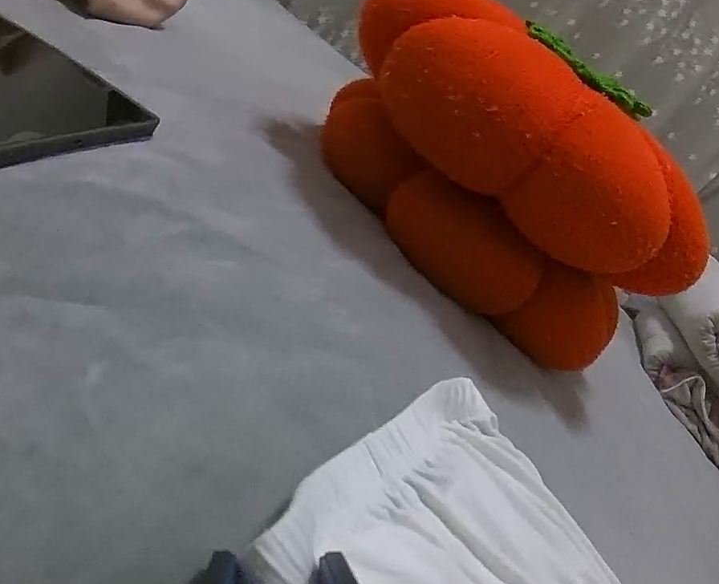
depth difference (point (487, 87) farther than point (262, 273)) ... 3 inches.
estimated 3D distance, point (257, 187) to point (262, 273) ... 4 inches.
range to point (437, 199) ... 19 inches.
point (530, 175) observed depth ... 16 inches.
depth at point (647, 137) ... 18 inches.
